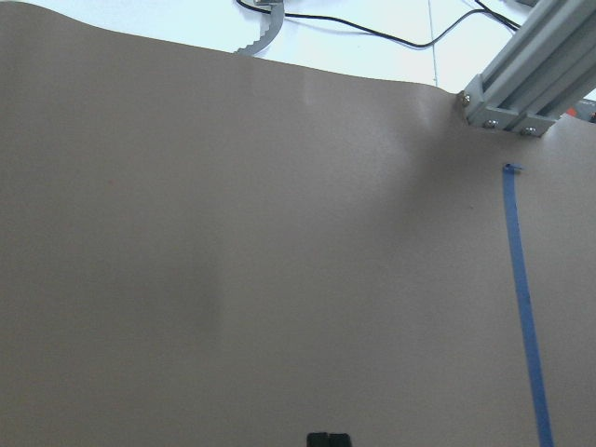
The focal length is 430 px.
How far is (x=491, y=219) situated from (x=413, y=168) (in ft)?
0.223

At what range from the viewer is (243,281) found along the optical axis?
26.3 cm

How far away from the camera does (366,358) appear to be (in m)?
0.262

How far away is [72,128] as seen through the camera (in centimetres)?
27.4

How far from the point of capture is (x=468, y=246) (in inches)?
11.97

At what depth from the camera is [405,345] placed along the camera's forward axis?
270 mm

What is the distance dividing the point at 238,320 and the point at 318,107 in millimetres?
164

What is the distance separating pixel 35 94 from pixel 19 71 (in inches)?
0.83

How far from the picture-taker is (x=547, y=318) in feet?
0.974

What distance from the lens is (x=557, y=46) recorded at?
0.263m

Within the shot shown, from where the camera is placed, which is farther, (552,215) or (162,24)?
(162,24)

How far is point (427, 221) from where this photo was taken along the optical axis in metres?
0.304

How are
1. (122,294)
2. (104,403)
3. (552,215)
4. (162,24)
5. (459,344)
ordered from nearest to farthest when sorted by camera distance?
(104,403), (122,294), (459,344), (552,215), (162,24)

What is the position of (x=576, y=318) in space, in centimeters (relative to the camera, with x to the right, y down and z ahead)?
(19.5, 6.5, 30.2)

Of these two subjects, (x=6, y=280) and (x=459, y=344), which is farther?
(x=459, y=344)

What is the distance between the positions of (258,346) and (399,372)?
0.088 metres

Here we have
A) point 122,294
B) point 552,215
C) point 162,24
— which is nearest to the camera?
point 122,294

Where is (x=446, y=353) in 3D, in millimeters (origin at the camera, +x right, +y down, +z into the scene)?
(93, 80, 273)

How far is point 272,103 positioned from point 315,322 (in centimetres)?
15.7

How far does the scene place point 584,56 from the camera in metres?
0.268

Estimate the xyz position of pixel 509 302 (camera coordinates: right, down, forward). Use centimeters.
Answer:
(14.4, 5.2, 29.5)

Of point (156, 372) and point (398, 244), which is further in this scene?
point (398, 244)

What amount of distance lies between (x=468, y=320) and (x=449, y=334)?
0.018 metres
